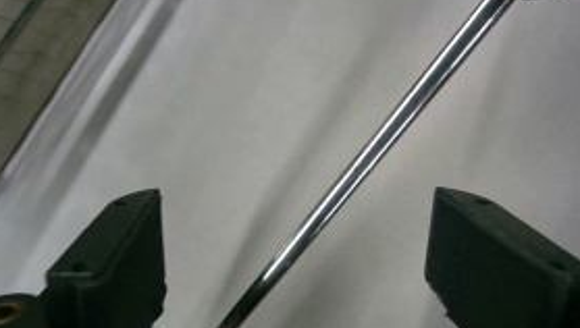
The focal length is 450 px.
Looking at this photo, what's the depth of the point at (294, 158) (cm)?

14.9 centimetres

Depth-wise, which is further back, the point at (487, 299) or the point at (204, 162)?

the point at (204, 162)

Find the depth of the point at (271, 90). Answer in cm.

16.0 centimetres

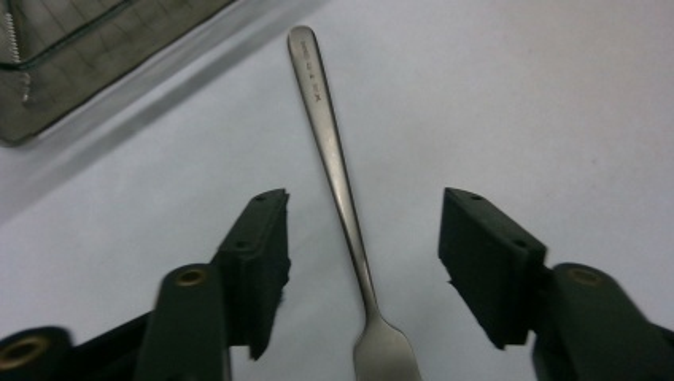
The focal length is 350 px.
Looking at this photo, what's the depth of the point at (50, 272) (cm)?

13.7 centimetres

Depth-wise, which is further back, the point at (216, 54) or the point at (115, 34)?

the point at (216, 54)

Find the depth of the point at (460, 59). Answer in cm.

15.4 centimetres

